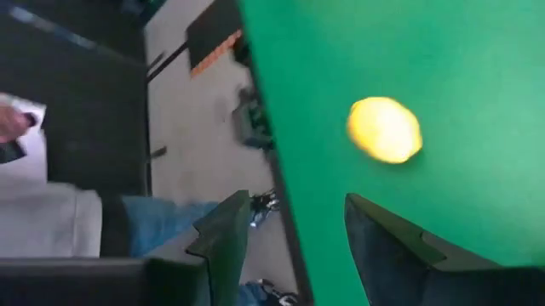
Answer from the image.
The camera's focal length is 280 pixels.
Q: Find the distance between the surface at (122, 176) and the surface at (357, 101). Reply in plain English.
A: The actual distance between the surface at (122, 176) and the surface at (357, 101) is close to 201.3 centimetres.
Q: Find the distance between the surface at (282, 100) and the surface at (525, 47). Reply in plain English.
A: The actual distance between the surface at (282, 100) and the surface at (525, 47) is close to 23.4 centimetres.
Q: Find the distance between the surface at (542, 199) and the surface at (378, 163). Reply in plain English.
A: The actual distance between the surface at (542, 199) and the surface at (378, 163) is close to 11.8 centimetres.
